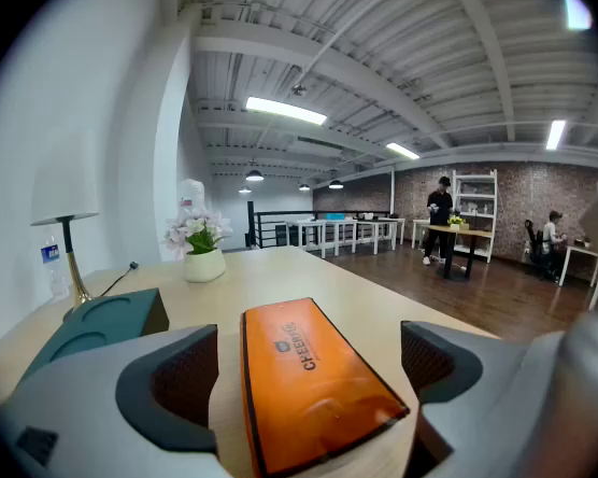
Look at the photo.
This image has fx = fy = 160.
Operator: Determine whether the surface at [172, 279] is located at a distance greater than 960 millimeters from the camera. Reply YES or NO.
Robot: NO
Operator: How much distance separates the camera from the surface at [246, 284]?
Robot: 391 millimeters
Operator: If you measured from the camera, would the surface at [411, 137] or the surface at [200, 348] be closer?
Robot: the surface at [200, 348]
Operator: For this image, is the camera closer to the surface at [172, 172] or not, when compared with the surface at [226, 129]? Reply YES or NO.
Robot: YES
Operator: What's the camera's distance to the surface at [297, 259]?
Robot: 586 millimeters
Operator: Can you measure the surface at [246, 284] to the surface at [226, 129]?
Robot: 3256 millimeters
